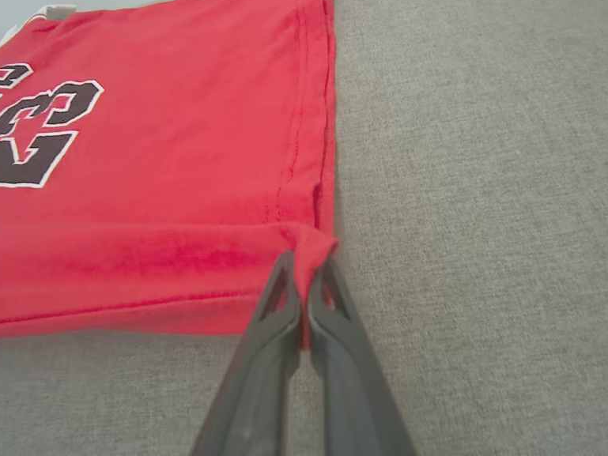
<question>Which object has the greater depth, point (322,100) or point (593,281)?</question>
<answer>point (322,100)</answer>
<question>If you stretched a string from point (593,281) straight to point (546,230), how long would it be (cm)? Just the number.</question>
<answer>2.4</answer>
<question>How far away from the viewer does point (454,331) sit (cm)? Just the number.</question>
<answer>12.9</answer>
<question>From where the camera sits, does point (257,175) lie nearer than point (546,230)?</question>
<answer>no</answer>
